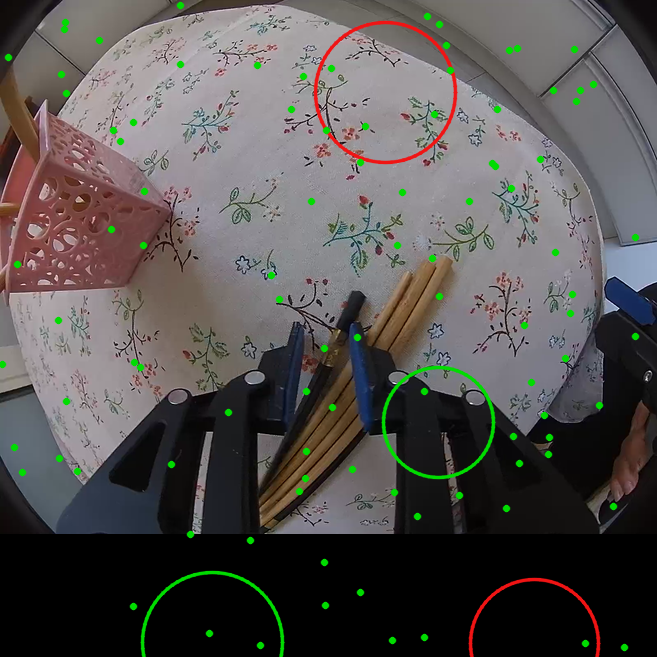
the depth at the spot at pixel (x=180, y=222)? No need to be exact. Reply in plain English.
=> Around 5 inches.
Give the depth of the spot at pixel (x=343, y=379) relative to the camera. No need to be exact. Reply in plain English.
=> Depth: 5 inches.
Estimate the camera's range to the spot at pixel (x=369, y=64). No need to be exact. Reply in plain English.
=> Close to 5 inches.
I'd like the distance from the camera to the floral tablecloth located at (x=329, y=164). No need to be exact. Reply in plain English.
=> Depth: 5 inches.
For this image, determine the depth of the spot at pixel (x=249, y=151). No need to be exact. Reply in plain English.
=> I'd estimate 5 inches.
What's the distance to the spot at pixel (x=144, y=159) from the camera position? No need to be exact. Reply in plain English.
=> About 5 inches from the camera.
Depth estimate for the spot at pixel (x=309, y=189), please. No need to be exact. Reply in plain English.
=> Close to 5 inches.
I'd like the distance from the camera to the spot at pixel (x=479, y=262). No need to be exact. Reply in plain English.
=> About 5 inches.
